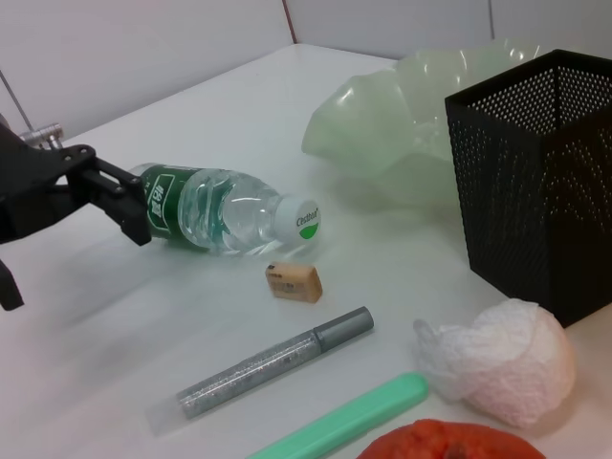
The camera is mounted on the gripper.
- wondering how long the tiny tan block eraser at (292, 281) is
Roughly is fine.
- Physically, the tiny tan block eraser at (292, 281) is about 3 cm in length.
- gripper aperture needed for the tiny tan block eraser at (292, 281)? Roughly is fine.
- The physical width of the tiny tan block eraser at (292, 281) comes out to 2 cm.
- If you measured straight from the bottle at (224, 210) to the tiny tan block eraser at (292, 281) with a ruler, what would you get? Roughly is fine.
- The vector from the bottle at (224, 210) to the tiny tan block eraser at (292, 281) has a length of 8 cm.
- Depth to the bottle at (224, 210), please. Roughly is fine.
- The depth of the bottle at (224, 210) is 40 cm.
